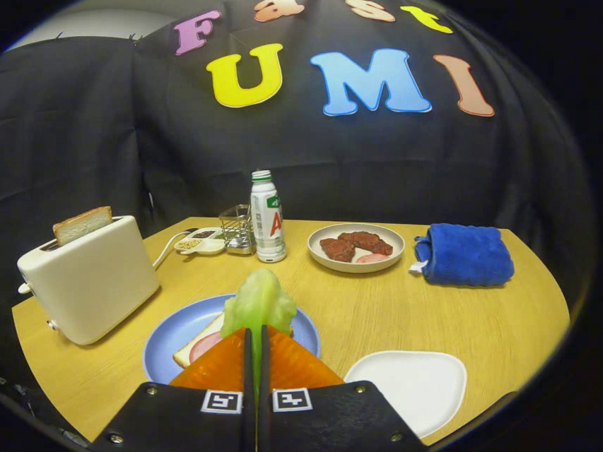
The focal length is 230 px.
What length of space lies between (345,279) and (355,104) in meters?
0.575

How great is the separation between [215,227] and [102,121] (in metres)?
0.779

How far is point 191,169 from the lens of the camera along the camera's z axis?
31.32 inches

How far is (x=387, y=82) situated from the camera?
1.710ft

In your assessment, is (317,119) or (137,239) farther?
(317,119)

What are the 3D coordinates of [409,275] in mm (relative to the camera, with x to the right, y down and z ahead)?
(199, 98, 367)

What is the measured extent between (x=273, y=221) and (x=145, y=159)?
81.9 cm

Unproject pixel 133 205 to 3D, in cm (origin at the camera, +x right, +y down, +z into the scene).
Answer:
(-74.4, -11.6, 81.6)

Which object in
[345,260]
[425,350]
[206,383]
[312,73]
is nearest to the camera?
[206,383]

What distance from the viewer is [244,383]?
0.071 meters

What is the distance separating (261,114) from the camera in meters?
0.670

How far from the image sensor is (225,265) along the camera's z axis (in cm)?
46.5

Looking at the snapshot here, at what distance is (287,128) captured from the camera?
67.0 centimetres

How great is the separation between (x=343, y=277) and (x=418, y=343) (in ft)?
0.648

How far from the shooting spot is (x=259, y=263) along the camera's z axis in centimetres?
46.3

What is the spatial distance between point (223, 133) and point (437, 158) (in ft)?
2.361

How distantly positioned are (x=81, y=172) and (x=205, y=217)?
58.9 centimetres

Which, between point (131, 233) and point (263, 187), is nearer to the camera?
point (131, 233)

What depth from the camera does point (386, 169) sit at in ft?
2.070

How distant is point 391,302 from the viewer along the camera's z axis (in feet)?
1.015

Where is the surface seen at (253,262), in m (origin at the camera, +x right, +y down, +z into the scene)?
(-0.100, 0.088, 0.468)

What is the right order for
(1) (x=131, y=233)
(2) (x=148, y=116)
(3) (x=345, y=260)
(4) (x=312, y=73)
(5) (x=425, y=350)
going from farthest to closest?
(2) (x=148, y=116), (4) (x=312, y=73), (3) (x=345, y=260), (1) (x=131, y=233), (5) (x=425, y=350)

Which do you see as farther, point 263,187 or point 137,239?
point 263,187
